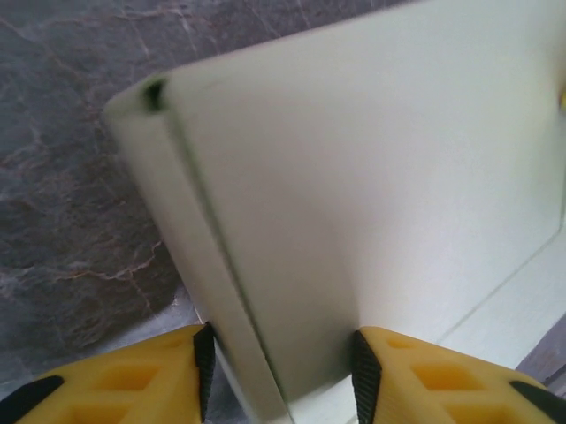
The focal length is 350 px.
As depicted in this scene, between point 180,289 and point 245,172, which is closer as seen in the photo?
point 245,172

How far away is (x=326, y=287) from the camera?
102 mm

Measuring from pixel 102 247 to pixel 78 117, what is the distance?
0.033 m

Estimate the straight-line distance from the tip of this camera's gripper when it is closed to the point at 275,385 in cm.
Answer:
1.6

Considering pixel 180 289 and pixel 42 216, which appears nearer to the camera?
pixel 42 216

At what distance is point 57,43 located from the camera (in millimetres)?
75

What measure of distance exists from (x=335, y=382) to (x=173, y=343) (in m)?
0.059

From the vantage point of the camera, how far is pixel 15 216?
0.257 ft

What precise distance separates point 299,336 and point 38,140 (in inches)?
3.25

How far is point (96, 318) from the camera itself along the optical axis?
94 millimetres

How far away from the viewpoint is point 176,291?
104 millimetres

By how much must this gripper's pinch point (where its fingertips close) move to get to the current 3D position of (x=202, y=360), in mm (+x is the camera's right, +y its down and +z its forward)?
(-19, 0, -11)

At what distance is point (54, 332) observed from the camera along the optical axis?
0.089m

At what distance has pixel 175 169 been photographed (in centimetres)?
7.6

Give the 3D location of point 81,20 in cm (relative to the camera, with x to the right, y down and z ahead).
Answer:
(-4.4, -4.3, 7.6)

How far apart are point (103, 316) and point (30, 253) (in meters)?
0.025

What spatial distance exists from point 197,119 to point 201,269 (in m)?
0.035

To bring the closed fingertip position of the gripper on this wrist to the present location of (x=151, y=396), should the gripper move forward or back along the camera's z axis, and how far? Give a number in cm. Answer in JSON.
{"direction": "back", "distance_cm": 3.5}

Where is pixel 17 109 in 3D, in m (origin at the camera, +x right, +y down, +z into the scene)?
(-0.056, -0.022, 0.074)

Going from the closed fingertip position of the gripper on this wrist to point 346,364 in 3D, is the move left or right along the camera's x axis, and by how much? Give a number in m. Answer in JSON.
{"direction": "right", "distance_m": 0.020}

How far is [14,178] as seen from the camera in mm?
77

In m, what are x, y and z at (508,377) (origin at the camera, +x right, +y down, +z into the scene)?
(0.043, 0.031, 0.064)

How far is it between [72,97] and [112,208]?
2.7 cm

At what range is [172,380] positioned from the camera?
6.3cm
